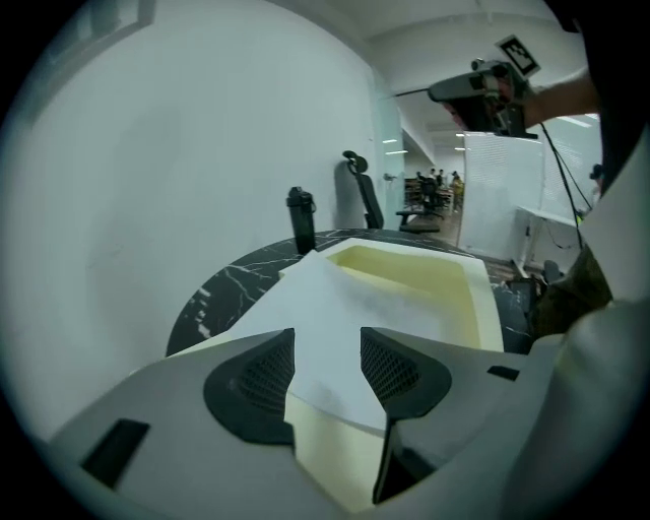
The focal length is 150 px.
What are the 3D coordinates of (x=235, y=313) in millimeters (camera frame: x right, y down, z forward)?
(-170, 107, 262)

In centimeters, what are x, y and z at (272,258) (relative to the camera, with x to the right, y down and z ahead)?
(-17.4, 0.2, 50.9)

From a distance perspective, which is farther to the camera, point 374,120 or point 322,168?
point 374,120

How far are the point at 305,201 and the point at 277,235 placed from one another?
0.450m

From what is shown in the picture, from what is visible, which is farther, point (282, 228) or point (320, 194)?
point (320, 194)

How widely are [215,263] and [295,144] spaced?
78.7cm

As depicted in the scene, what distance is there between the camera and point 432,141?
3601 millimetres

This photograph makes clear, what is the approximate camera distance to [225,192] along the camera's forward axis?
0.591 m

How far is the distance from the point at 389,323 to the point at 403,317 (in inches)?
1.20

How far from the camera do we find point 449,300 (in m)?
0.234

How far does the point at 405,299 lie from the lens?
0.260 metres

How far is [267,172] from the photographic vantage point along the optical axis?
71.3 cm

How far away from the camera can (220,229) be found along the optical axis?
0.615 metres

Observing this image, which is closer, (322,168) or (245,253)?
(245,253)

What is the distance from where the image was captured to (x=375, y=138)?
1396 mm

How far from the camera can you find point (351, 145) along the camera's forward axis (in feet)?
3.772

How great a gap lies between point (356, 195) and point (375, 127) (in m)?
0.922

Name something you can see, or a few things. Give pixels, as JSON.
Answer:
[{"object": "folder", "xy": [340, 457]}, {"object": "paper", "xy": [336, 315]}]
